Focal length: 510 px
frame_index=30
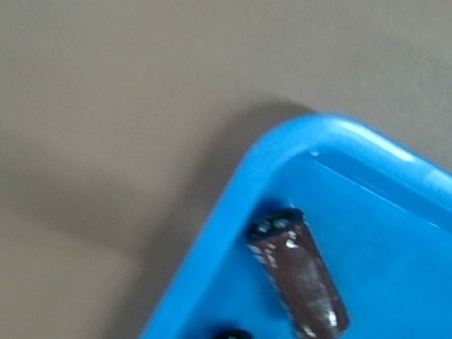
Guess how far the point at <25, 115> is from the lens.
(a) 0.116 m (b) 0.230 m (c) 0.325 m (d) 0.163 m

(b)

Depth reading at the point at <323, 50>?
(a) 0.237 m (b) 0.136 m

(a)

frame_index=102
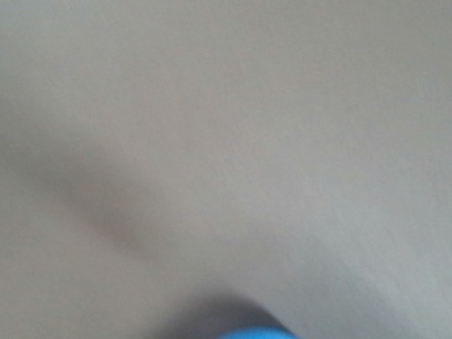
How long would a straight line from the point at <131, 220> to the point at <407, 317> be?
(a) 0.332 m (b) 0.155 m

(b)

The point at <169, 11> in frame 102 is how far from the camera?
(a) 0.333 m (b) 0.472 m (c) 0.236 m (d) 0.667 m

(c)

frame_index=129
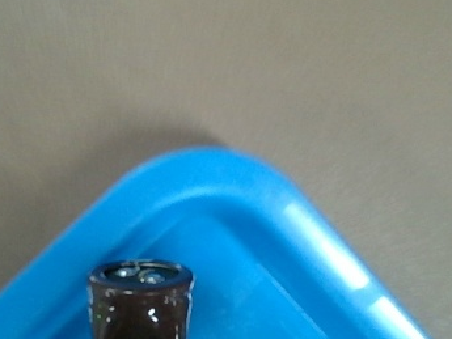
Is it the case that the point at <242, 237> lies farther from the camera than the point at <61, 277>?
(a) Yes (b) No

(a)

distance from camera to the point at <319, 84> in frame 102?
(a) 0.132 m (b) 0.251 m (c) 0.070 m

(b)

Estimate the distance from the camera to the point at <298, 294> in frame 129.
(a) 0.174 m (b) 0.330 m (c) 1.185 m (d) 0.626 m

(a)

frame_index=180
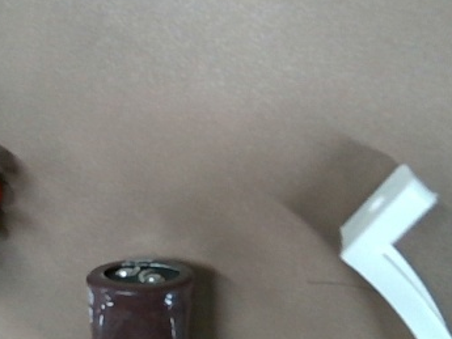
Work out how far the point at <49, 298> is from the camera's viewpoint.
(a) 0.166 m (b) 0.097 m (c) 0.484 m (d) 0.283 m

(a)

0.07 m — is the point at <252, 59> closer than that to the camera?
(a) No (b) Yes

(a)

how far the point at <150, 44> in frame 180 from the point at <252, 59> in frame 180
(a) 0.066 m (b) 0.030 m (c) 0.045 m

(b)

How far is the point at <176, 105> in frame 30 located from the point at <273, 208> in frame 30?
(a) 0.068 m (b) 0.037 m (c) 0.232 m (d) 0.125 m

(a)

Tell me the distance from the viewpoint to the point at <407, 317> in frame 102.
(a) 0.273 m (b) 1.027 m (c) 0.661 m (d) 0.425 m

(a)

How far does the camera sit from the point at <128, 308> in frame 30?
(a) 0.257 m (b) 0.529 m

(a)

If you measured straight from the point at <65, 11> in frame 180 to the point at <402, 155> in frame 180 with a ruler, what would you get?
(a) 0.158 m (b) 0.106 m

(b)

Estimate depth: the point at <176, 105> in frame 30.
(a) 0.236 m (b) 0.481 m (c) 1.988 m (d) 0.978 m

(a)

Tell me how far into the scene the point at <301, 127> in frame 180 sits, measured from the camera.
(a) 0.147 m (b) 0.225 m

(a)

